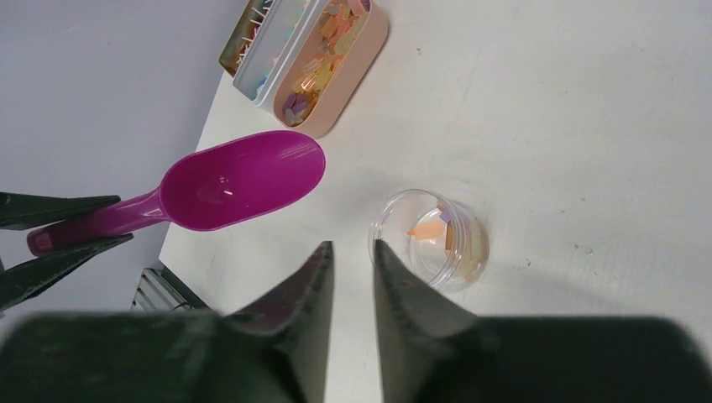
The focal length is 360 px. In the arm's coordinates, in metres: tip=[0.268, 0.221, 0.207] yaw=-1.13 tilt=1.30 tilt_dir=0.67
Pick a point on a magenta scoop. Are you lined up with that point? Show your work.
Magenta scoop: pixel (241, 180)
Where the gripper would land if lowered straight down: (508, 288)
Error right in the picture ≈ -0.131 m
Error up in the picture ≈ 0.075 m
Picture right, in the arm's axes = (cos(yaw), sin(yaw)) = (cos(-1.13), sin(-1.13)) = (0.427, -0.904)
Picture up, in the arm's axes = (-sin(yaw), cos(yaw)) = (0.904, 0.427)
Move = error right × picture right + error up × picture up = -0.131 × (0.427, -0.904) + 0.075 × (0.904, 0.427) = (0.012, 0.150) m
Target = tip + move = (0.268, 0.221) + (0.012, 0.150) = (0.280, 0.371) m
Length of the move = √(0.012² + 0.150²) = 0.150 m
Lined up (within 0.02 m)? 0.150 ≥ 0.02, so no
